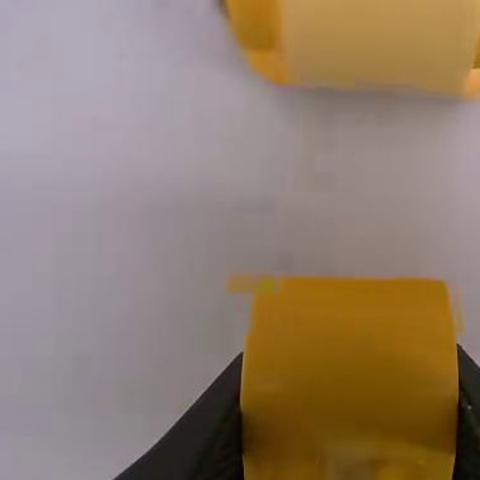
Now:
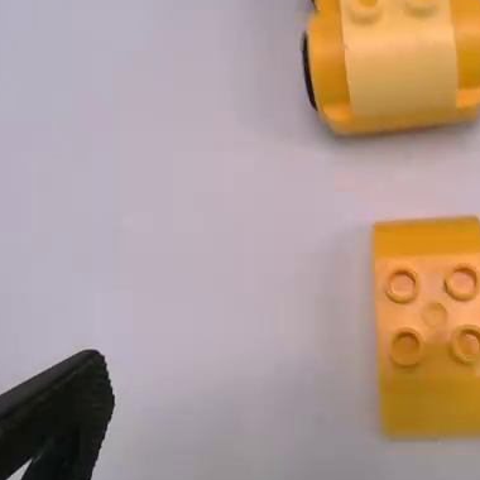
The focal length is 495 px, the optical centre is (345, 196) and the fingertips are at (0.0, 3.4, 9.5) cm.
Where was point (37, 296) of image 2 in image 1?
out of view
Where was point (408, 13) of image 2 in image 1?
out of view
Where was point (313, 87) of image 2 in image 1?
out of view
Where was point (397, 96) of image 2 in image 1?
[363, 60]
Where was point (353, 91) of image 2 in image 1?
[289, 43]
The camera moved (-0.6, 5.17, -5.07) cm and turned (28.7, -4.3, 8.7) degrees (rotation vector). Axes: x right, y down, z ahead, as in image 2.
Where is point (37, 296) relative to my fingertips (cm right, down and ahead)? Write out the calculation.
Same point in image 1: out of view, so can't triangulate
Depth ≈ 16.9 cm
Right of the camera ≈ -10.7 cm
Down from the camera ≈ 3.4 cm
From the fingertips = (right, down, depth) − fingertips = (-10.7, 3.4, 16.9) − (0.0, 3.4, 9.5) = (-10.7, 0.0, 7.4) cm
If I closed now, would that point be between the fingertips? no
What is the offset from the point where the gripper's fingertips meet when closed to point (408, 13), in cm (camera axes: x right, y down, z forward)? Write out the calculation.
Same point in image 1: out of view, so can't triangulate
Depth ≈ 14.0 cm
Right of the camera = (x − centre x) × depth ÷ focal length = (408 − 345) × 14.0 ÷ 495 = 1.8 cm
Down from the camera = (y − centre y) × depth ÷ focal length = (13 − 196) × 14.0 ÷ 495 = -5.2 cm
From the fingertips = (right, down, depth) − fingertips = (1.8, -5.2, 14.0) − (0.0, 3.4, 9.5) = (1.8, -8.6, 4.5) cm
If I closed now, would that point be between the fingertips? no
